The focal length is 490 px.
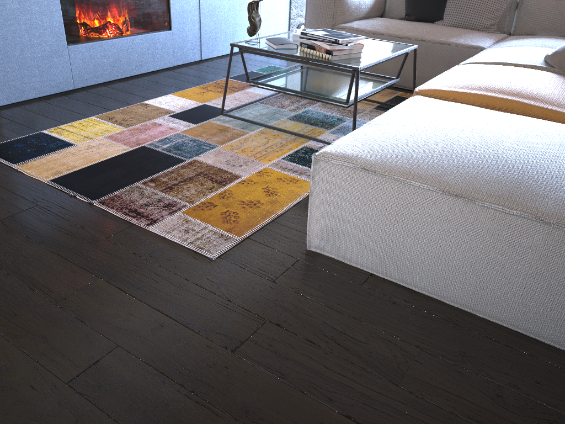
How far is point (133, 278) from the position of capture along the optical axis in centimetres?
147

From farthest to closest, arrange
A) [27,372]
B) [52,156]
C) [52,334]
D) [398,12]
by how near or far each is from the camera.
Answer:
1. [398,12]
2. [52,156]
3. [52,334]
4. [27,372]

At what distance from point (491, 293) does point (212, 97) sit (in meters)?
2.24

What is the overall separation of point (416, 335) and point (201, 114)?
1.92m

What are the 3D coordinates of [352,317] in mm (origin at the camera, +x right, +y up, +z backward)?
(197, -285, -1368)

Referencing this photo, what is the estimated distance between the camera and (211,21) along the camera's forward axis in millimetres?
3917

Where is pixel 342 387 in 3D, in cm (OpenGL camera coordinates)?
(14, -40, -115)

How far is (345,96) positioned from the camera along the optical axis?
102 inches

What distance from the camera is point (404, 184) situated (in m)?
1.37

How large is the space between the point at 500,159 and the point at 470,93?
768 millimetres

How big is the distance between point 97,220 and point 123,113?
118 centimetres

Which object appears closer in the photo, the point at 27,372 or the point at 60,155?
the point at 27,372

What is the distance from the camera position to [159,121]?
2.66 metres

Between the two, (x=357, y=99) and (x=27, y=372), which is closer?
(x=27, y=372)

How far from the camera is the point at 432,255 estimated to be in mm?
1374

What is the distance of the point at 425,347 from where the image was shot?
50.3 inches

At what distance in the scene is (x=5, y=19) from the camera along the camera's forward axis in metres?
2.62

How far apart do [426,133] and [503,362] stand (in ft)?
2.35

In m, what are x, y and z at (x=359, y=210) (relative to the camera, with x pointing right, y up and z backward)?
(0.23, 0.02, -1.46)

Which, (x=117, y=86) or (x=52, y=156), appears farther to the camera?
(x=117, y=86)

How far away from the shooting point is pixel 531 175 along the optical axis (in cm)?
132

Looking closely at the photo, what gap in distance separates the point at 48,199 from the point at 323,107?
1.73 m

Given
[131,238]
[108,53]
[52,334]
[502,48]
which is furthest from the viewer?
[108,53]
